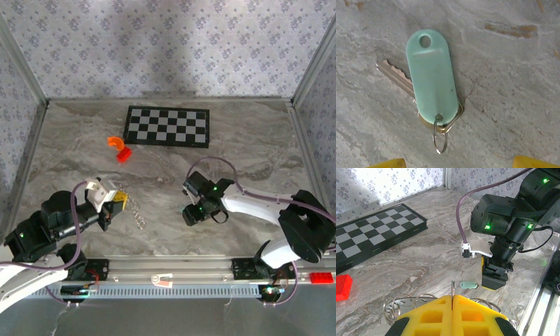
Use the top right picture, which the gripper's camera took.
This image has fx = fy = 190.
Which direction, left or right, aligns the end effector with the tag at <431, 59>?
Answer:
left
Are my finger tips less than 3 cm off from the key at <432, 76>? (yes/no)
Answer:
no
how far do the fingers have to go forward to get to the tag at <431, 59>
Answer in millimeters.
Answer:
28
